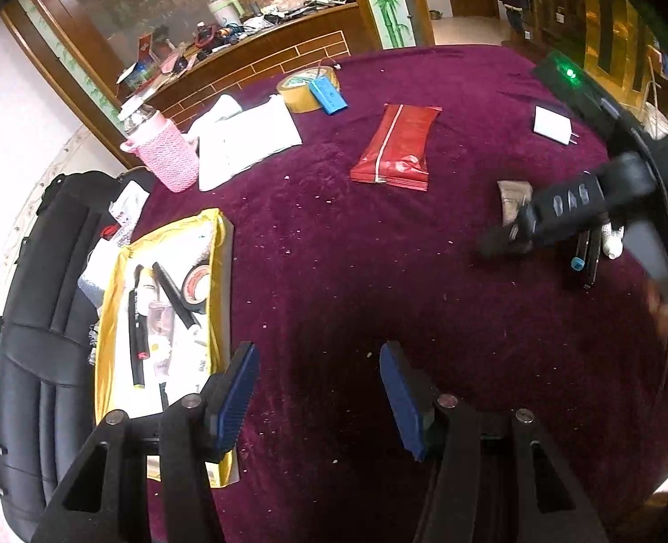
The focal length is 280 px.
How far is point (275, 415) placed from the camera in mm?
205

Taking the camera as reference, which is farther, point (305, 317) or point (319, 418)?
point (305, 317)

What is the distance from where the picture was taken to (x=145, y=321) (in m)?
0.274

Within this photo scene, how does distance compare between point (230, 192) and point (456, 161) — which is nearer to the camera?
point (456, 161)

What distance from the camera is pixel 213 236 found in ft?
0.892

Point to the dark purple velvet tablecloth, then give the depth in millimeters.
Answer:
(355, 273), 250 millimeters

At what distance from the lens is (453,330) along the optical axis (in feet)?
0.665

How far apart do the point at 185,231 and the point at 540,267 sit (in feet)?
1.273

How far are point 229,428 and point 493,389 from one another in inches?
7.39

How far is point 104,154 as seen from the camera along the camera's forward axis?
1060 millimetres

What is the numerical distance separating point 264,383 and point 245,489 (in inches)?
4.09

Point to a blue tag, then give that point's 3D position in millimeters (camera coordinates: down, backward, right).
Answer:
(328, 96), at (-276, -377, -5)

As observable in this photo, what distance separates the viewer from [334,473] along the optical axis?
171 millimetres

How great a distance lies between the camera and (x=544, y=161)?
250 mm

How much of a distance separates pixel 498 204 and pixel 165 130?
0.454m

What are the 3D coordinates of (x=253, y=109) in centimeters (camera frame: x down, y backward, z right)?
(-31.4, -45.5, -15.2)

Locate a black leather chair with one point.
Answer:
[41,341]

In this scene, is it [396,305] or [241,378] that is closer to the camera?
[241,378]

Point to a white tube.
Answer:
(613, 244)

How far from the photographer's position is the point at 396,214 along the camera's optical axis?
269mm

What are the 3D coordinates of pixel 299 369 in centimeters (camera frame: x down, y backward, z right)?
(8.2, -22.1, -2.9)
